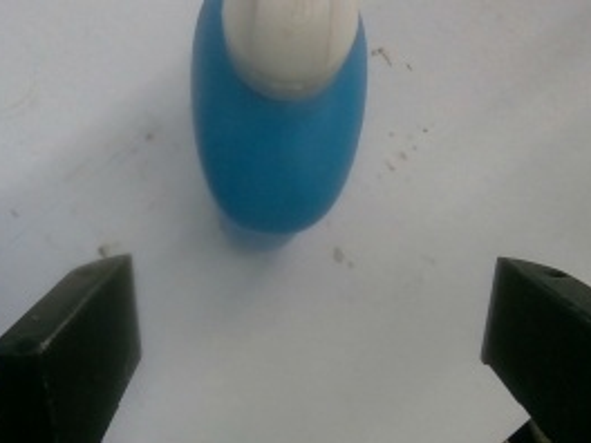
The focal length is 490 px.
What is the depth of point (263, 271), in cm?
30.0
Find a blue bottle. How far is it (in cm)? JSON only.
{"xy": [278, 52], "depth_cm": 11.1}
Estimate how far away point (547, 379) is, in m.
0.085
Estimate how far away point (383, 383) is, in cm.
30.5
